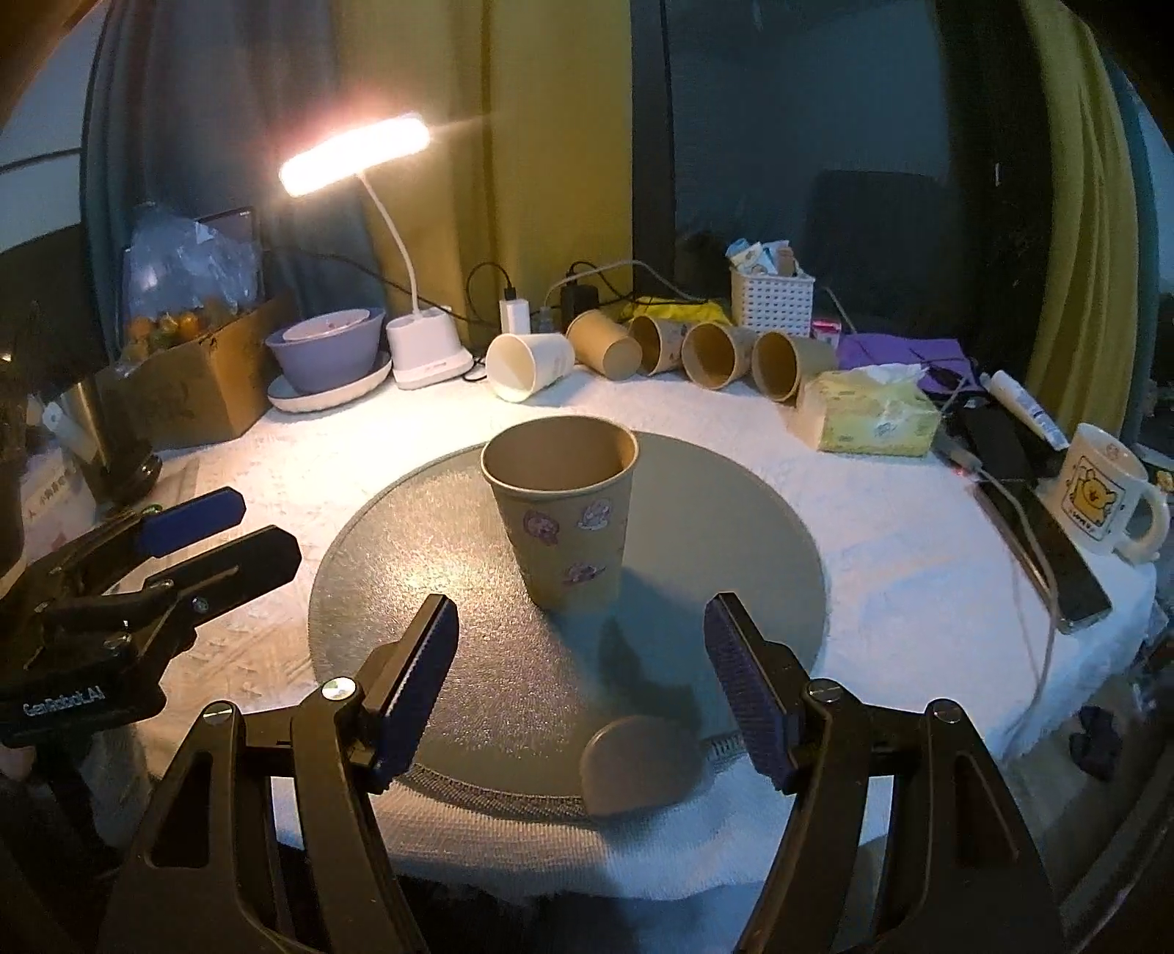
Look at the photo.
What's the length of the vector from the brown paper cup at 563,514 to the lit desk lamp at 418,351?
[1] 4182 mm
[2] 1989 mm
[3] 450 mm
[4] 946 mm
3
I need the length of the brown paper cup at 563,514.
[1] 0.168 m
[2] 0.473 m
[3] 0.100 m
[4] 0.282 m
3
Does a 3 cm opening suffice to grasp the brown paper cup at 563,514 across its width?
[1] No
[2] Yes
1
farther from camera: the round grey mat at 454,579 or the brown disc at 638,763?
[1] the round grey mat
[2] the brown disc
1
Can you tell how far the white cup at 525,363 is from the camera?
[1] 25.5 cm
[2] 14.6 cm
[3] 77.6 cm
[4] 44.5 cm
4
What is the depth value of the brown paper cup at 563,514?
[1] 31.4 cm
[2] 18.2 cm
2
